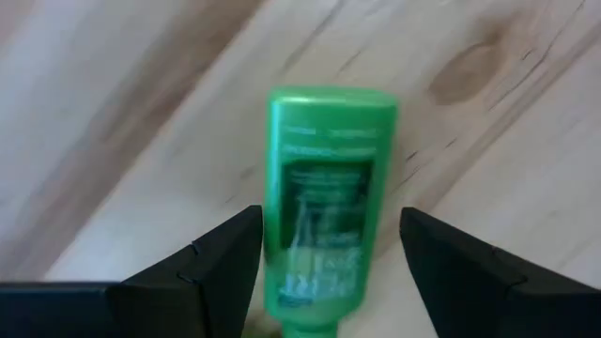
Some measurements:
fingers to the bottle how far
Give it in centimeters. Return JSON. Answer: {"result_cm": 4.3}
